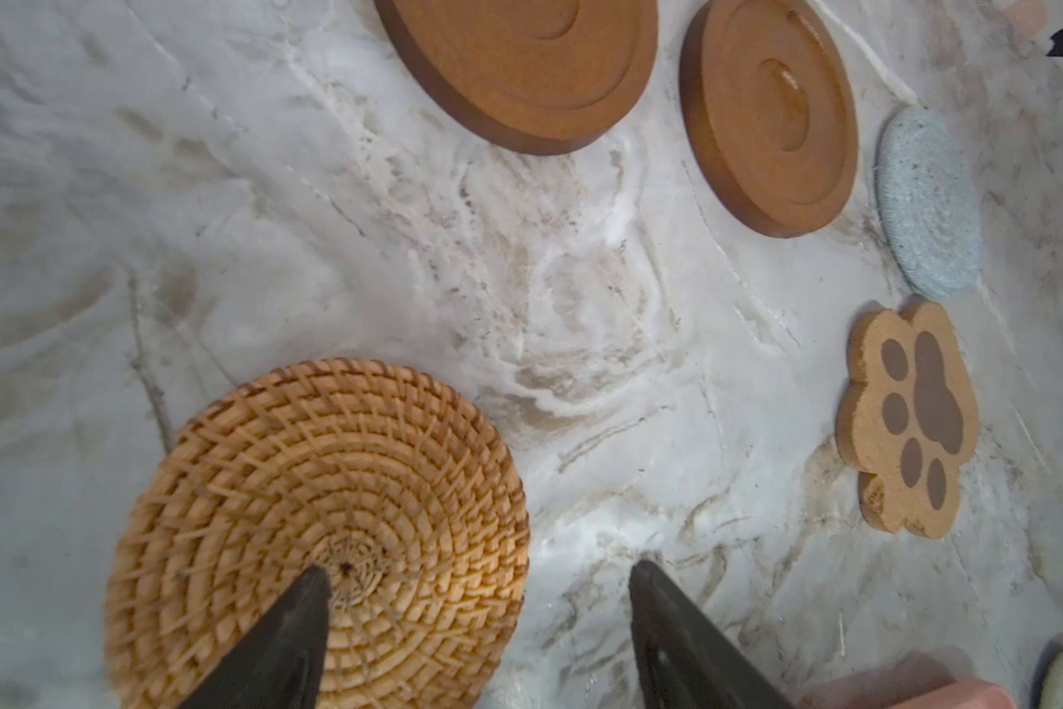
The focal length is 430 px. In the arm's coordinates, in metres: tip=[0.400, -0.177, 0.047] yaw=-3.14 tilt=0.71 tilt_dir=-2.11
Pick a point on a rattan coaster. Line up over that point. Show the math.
Rattan coaster: pixel (343, 467)
Where the gripper would land: (437, 545)
Gap right in the picture ≈ -0.026 m
Gap up in the picture ≈ 0.022 m
Picture right, in the arm's axes = (cos(yaw), sin(yaw)) = (cos(-3.14), sin(-3.14)) = (-1.000, -0.002)
Picture up, in the arm's axes = (-sin(yaw), cos(yaw)) = (0.002, -1.000)
Move = gap right × picture right + gap up × picture up = -0.026 × (-1.000, -0.002) + 0.022 × (0.002, -1.000) = (0.026, -0.022) m
Target = tip + move = (0.400, -0.177) + (0.026, -0.022) = (0.426, -0.199) m
Distance to move = √(0.026² + (-0.022)²) = 0.034 m
Lined up before the move (within 0.02 m)? 0.034 ≥ 0.02, so no
